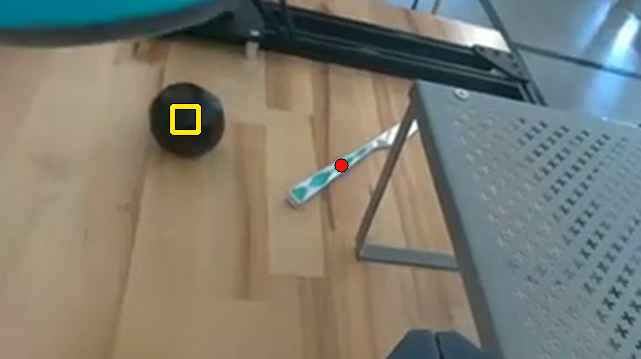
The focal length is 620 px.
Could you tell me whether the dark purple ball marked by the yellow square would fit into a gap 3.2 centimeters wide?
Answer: no
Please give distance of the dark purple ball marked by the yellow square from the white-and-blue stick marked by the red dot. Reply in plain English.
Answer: The actual distance between the dark purple ball marked by the yellow square and the white-and-blue stick marked by the red dot is close to 13.6 centimeters.
